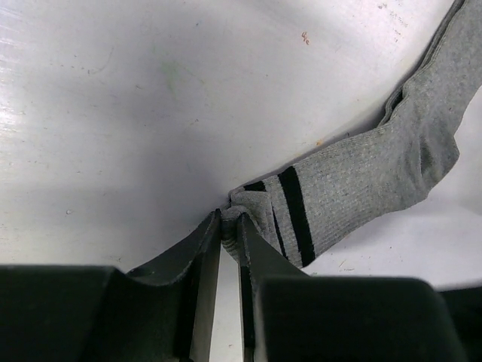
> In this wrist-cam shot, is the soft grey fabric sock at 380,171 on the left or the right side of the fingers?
right
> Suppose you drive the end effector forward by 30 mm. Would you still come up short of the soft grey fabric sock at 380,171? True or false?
true
